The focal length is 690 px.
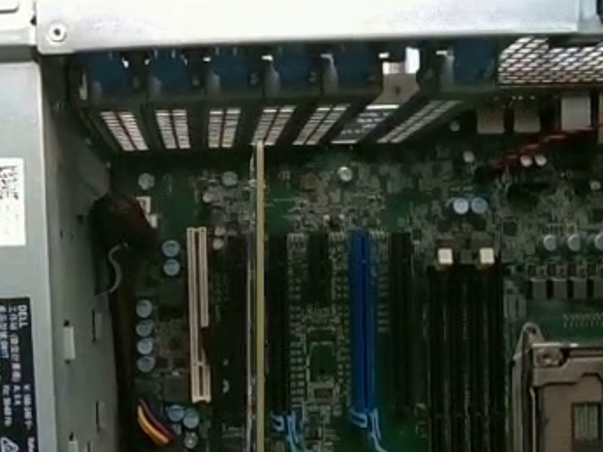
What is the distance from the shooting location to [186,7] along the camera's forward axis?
0.654ft

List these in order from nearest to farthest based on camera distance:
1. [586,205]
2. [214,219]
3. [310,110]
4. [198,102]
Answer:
[198,102]
[310,110]
[214,219]
[586,205]

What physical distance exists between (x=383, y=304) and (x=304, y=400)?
63mm

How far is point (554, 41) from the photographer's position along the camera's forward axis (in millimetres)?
237

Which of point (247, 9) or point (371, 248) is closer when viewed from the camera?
point (247, 9)

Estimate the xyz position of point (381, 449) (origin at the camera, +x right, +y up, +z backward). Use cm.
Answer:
(3.9, -10.9, -33.3)

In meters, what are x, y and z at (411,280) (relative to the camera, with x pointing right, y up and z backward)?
(0.054, -0.027, -0.351)

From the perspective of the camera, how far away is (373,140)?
343mm

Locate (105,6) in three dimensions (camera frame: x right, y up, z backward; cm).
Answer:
(-5.6, 6.3, -19.6)

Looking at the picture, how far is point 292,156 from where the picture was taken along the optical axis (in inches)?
13.92

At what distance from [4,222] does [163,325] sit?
15.5 centimetres

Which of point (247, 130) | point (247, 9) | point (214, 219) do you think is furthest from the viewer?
point (214, 219)

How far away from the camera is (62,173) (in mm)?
222

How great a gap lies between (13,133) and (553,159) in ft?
0.899

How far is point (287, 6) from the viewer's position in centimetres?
20.3

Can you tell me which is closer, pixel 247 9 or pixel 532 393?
pixel 247 9

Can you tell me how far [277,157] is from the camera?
352 millimetres

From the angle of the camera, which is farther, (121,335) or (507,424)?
(507,424)

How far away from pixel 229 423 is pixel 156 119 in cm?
15.9

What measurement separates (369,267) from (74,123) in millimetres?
167

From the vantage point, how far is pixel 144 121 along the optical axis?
0.878 feet

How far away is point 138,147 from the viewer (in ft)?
1.053
